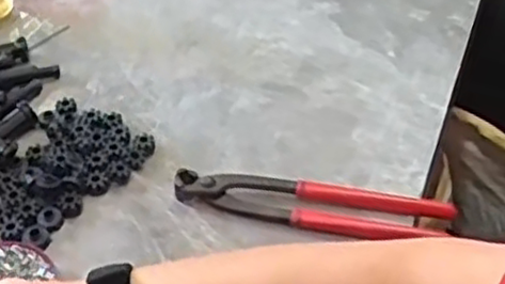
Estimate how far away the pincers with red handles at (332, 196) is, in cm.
54.2
